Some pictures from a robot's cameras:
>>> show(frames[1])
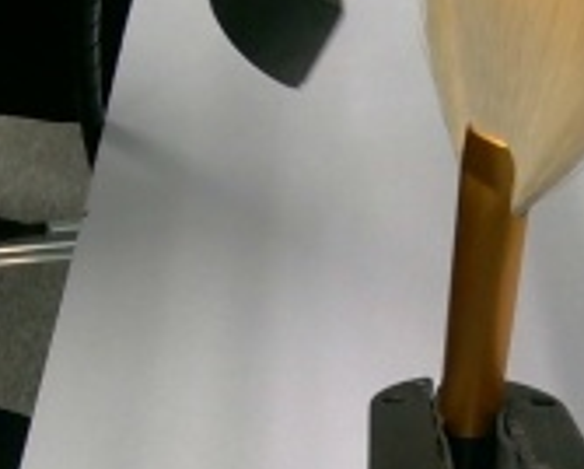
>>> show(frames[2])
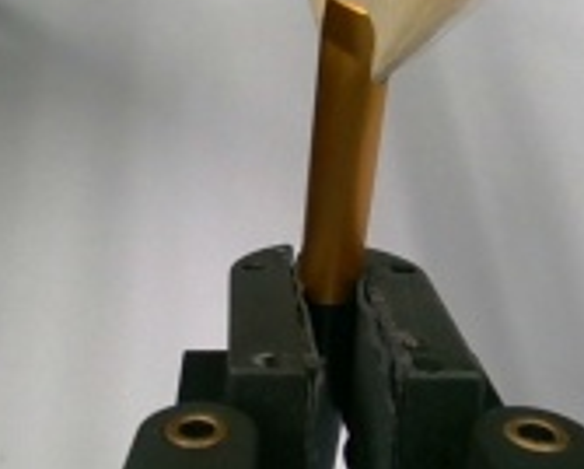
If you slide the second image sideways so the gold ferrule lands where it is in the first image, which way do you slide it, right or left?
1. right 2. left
1. right
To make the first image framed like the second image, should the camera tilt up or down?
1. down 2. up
1. down
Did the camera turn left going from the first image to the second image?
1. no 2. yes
1. no
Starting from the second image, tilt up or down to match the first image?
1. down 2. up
2. up
